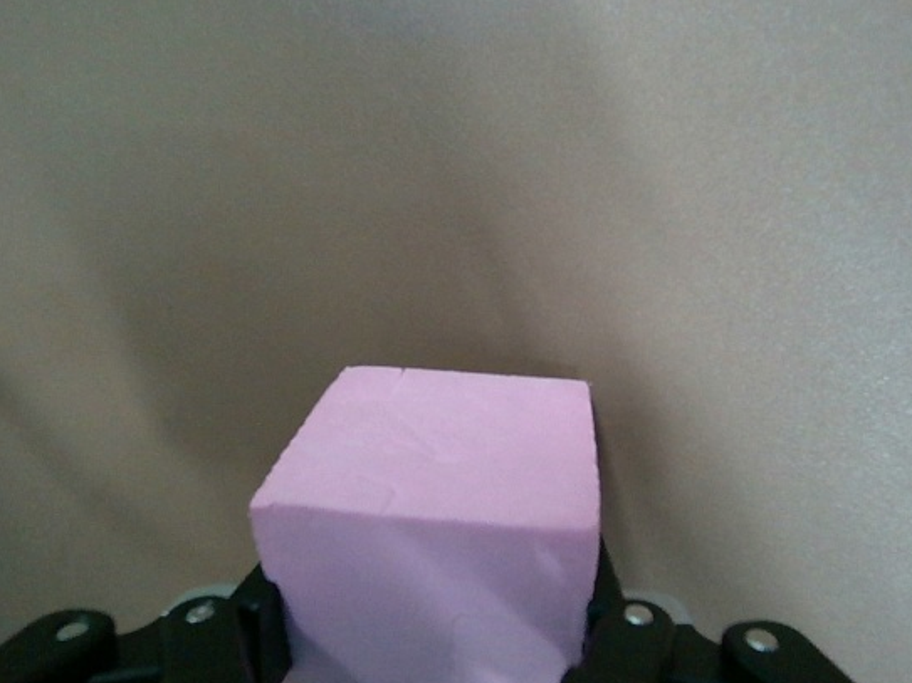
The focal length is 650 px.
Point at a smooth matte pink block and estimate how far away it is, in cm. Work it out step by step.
Location: (425, 516)
Edges: (257, 544), (597, 544)
Apparent span = 597 - 257 = 340 px
True span ≈ 6.2 cm
Depth = focal length * true span / apparent span = 650 * 6.2 / 340 = 11.9 cm
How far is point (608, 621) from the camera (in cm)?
11.5
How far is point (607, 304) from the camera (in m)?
0.168
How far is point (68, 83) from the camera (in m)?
0.194
